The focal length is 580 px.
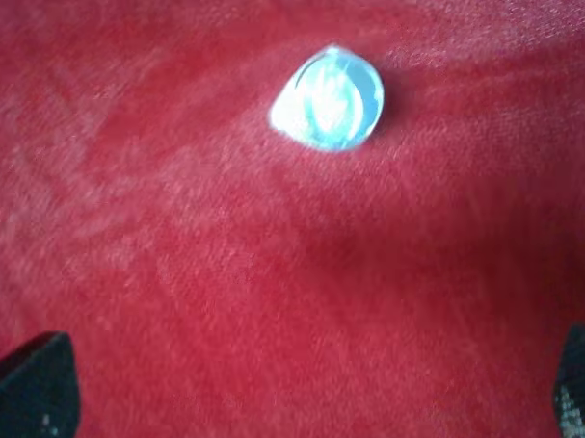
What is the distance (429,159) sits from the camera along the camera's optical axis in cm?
29.8

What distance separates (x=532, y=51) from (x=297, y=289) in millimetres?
167

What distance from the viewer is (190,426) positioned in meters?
0.311

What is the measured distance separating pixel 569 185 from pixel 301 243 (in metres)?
0.142

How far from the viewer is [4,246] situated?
28.8 cm

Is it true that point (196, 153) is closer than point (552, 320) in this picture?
Yes

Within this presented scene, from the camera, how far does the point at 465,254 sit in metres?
0.308

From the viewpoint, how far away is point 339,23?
28.2 cm

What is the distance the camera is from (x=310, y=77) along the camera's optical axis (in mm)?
203

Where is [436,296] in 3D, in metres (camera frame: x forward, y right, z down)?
(0.310, 0.076, 0.041)

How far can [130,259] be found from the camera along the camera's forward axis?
0.965 ft

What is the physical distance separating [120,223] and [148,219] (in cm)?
1.4

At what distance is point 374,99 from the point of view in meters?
0.205

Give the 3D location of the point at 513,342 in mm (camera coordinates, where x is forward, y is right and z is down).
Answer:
(318, 119, 66)

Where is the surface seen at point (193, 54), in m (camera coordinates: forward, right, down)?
(0.280, -0.047, -0.078)

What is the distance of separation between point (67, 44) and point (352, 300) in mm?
187

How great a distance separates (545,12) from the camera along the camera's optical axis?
0.291 meters

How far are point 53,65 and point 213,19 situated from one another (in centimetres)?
7.8

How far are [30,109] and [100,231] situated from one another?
66mm

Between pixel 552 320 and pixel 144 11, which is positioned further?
pixel 552 320

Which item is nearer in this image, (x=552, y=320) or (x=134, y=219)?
(x=134, y=219)
